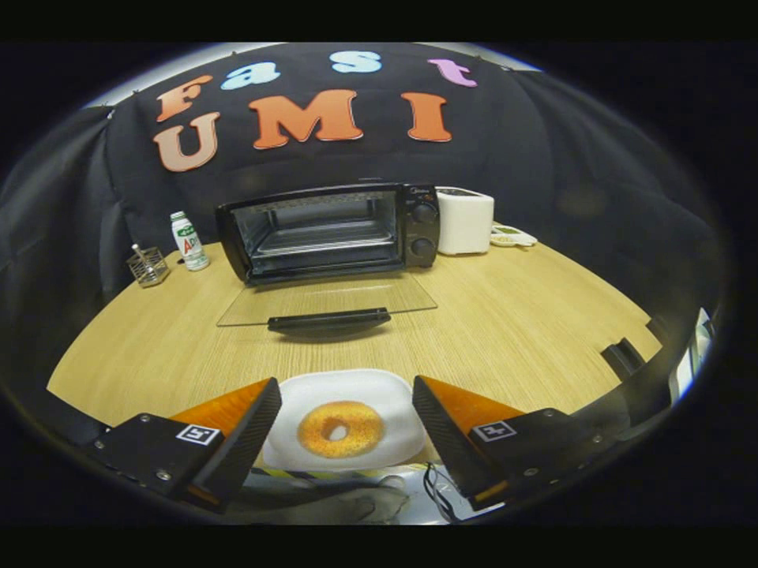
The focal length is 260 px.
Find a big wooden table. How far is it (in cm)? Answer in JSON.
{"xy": [512, 316], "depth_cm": 31.8}
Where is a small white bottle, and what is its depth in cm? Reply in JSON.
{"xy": [189, 241], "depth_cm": 53.8}
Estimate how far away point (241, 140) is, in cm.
69.5
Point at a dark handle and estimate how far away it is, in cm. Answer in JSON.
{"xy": [328, 320], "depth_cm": 30.1}
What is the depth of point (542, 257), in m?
0.456
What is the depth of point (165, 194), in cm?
79.3
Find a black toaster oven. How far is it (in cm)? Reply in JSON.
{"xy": [328, 230], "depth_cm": 51.6}
